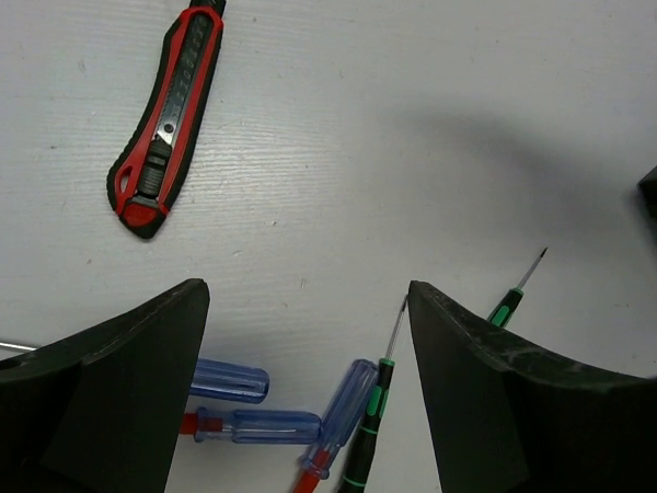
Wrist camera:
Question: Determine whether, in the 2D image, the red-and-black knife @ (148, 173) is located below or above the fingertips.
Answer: above

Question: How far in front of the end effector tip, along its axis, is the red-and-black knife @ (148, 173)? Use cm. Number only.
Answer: 10.5

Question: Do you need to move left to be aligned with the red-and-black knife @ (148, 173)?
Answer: yes

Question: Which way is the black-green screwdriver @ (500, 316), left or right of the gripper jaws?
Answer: right

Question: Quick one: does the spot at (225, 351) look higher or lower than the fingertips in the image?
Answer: lower

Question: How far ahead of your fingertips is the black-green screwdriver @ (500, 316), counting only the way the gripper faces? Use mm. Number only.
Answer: 89

